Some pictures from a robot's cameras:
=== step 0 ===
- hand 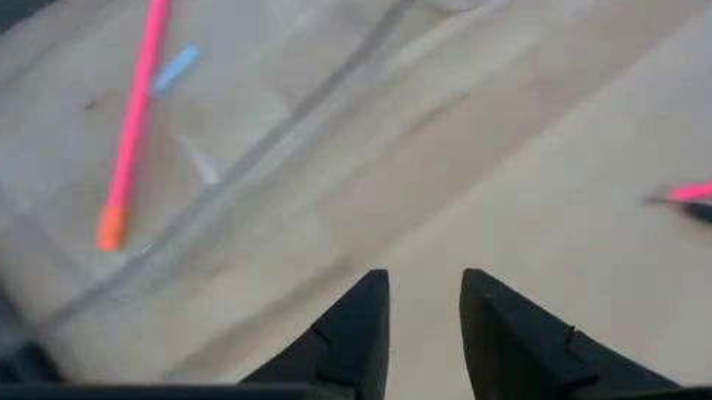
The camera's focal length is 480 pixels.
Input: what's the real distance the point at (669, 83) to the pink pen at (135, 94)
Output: 34.1 centimeters
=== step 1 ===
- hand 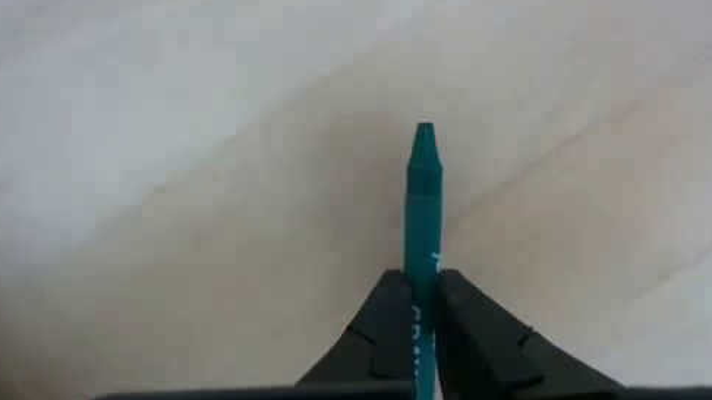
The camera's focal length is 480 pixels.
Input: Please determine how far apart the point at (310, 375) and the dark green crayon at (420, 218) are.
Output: 4.8 centimeters
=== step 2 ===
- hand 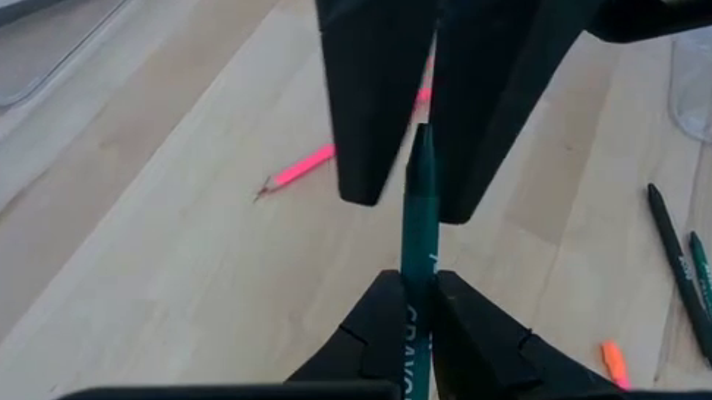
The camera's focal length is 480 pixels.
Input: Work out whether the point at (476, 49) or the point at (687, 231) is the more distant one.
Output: the point at (687, 231)
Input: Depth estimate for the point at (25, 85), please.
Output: 33.5 centimeters
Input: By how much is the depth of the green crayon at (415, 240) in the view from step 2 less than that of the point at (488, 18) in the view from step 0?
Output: 20.8 centimeters
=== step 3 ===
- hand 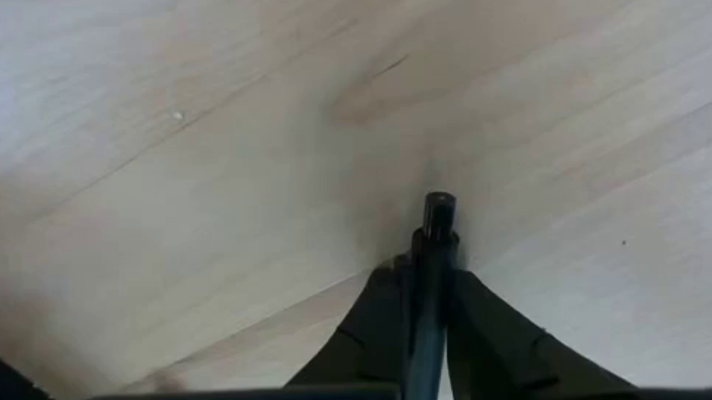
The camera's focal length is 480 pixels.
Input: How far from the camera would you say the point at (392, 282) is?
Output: 9.6 centimeters
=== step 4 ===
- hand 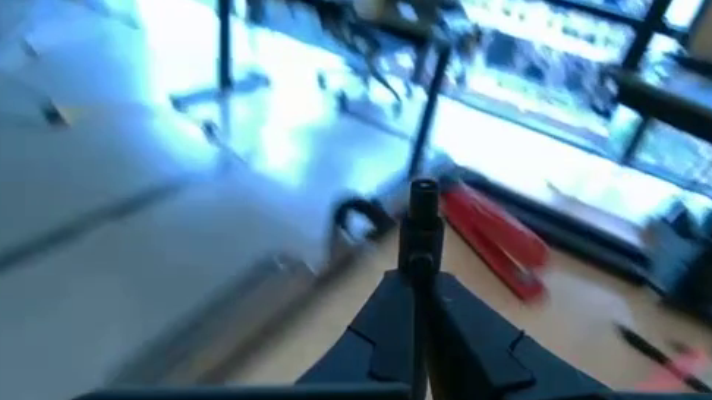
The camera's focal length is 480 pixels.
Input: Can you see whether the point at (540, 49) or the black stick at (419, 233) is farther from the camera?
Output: the point at (540, 49)
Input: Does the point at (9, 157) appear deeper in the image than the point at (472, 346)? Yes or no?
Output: yes
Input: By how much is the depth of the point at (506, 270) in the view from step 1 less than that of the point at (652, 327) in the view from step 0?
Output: 15.6 centimeters
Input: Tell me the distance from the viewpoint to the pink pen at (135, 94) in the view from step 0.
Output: 29.4 centimeters
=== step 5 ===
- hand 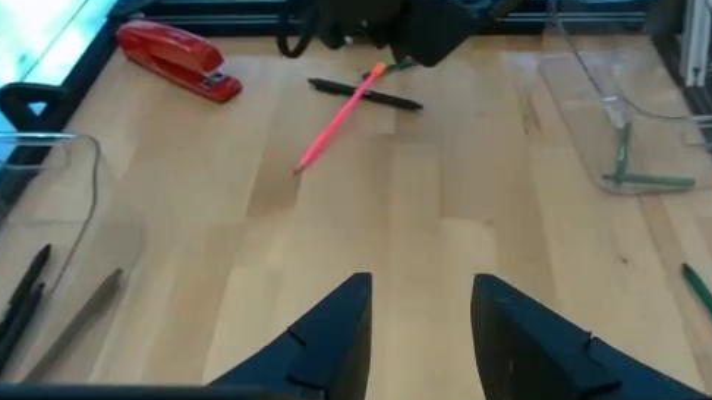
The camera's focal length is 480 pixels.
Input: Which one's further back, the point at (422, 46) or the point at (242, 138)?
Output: the point at (242, 138)
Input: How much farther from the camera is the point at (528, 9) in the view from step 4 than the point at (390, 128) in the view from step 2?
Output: 269.1 centimeters
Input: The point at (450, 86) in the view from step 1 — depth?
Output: 12.1 centimeters
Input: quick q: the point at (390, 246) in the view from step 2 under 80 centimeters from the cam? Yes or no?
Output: yes
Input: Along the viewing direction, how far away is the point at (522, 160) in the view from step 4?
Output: 250.8 centimeters
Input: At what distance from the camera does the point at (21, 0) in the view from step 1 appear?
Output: 11.7 centimeters
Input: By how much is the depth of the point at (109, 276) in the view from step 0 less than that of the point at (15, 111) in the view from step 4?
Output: 217.6 centimeters
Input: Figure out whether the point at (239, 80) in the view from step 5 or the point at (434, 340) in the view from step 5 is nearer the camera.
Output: the point at (434, 340) in the view from step 5
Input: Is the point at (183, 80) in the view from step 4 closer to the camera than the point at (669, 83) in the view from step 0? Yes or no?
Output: no
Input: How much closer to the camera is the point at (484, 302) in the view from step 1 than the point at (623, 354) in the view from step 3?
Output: 3.5 centimeters
